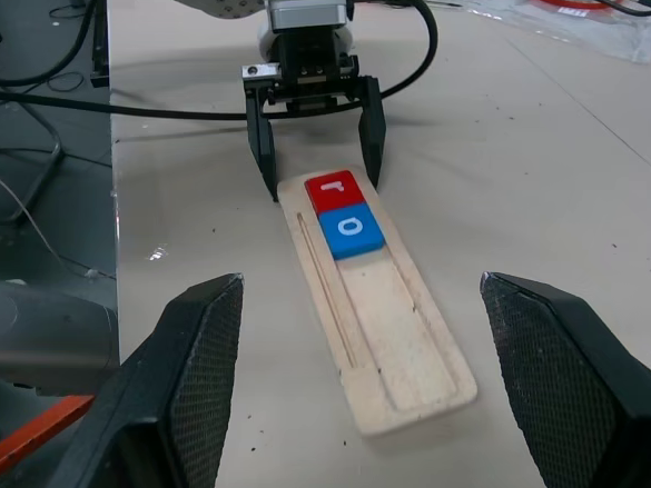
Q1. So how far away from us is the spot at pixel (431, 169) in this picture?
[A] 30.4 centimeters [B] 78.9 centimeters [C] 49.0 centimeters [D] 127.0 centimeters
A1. A

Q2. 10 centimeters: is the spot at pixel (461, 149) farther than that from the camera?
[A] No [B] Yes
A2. B

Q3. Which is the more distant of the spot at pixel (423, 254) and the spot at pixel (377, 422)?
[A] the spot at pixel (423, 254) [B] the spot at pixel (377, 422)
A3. A

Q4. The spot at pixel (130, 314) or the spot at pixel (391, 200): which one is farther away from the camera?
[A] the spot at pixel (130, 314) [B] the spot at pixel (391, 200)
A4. B

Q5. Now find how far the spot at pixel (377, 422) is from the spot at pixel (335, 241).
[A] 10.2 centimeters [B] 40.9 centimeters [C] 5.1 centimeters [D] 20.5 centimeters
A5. A

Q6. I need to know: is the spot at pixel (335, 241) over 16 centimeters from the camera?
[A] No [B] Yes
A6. B

